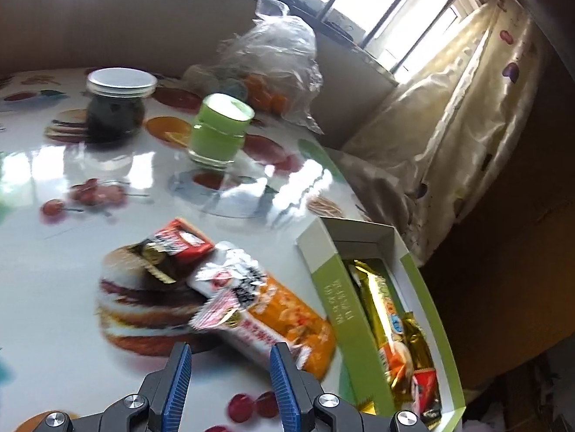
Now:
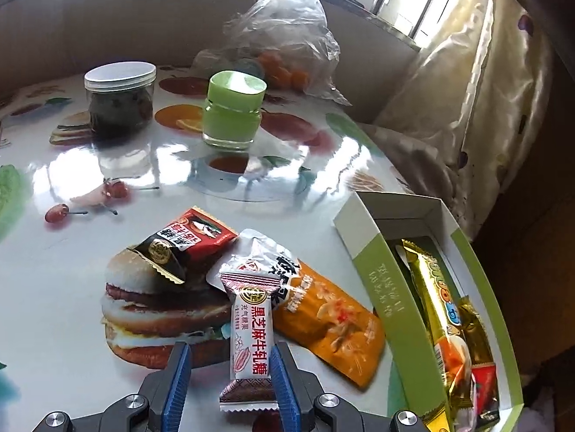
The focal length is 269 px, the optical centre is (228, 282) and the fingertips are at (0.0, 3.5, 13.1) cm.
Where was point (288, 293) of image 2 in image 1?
[256, 298]
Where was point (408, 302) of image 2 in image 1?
[357, 312]
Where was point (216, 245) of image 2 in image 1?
[198, 253]
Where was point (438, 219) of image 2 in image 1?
[390, 244]
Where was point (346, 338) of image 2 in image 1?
[304, 339]
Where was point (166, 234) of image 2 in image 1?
[157, 240]
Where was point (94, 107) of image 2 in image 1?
[93, 108]
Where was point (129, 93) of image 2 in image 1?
[128, 100]
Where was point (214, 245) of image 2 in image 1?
[197, 252]
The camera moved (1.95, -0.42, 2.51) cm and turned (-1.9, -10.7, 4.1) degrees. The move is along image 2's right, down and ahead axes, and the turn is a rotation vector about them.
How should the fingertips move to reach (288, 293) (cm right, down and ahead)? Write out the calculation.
Match in image 1: (256, 298)
Lens distortion: small
Without the rotation = (256, 298) rotated by (1.9, 10.7, -4.1) degrees = (309, 286)
Disparity in x = 309 - 288 = 21 px
Pixels from centre = 309 - 228 = 81 px
Depth = (focal length * move right - pixels from centre * move ahead) / disparity = (269 * 1.95 - 81 * 2.51) / 21 = (524.55 - 203.31) / 21 = 321.24 / 21 = 15.3 cm
Right of the camera = (x - centre x) * depth / focal length = (288 - 228) * 15.3 / 269 = 3.4 cm
Down from the camera = (y - centre y) * depth / focal length = (293 - 282) * 15.3 / 269 = 0.6 cm
From the fingertips = (right, down, depth) - fingertips = (3.4, 0.6, 15.3) - (0.0, 3.5, 13.1) = (3.4, -2.9, 2.2) cm
If I closed now, would that point be between the fingertips? no
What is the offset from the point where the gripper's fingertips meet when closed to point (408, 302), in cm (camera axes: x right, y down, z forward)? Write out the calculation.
Match in image 1: (357, 312)
Lens distortion: too large to triangulate
Estimated depth: about 13.8 cm
Right of the camera: about 11.1 cm
Down from the camera: about 1.2 cm
From the fingertips = (right, down, depth) - fingertips = (11.1, 1.2, 13.8) - (0.0, 3.5, 13.1) = (11.1, -2.3, 0.7) cm
If I closed now, would that point be between the fingertips? no
